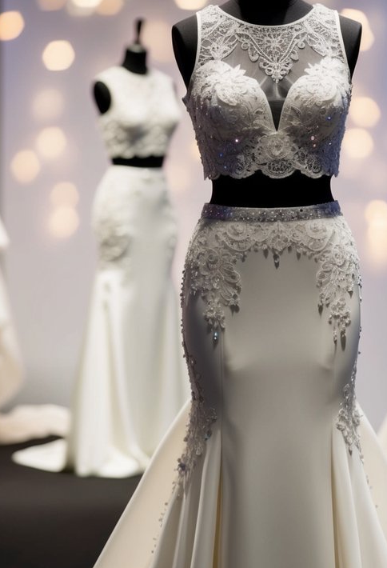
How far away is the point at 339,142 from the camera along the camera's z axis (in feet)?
9.47

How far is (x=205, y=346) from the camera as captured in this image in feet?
9.31

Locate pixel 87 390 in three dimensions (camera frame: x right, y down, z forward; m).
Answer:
(-0.49, 0.49, 5.91)

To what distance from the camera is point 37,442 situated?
22.2ft

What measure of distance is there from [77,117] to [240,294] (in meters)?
4.84

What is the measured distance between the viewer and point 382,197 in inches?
281

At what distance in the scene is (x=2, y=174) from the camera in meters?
7.65

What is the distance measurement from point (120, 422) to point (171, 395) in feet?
0.95

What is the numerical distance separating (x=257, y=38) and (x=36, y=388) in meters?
5.11

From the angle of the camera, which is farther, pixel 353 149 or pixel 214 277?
pixel 353 149

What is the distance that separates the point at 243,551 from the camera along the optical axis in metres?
2.77

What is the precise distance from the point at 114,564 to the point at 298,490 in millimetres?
553

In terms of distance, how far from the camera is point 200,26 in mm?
2885

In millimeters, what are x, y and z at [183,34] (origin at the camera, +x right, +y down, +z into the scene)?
(-22, -552, 2885)

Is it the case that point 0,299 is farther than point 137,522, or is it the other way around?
point 0,299

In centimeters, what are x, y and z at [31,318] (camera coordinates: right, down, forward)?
(-96, 21, 767)

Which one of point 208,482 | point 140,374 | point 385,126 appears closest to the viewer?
point 208,482

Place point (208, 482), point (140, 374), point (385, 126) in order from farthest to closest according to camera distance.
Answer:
point (385, 126), point (140, 374), point (208, 482)

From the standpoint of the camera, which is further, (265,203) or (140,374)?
(140,374)

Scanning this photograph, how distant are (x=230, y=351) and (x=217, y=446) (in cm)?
21

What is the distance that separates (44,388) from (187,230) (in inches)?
51.7

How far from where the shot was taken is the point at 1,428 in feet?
23.0

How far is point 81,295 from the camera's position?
760 cm
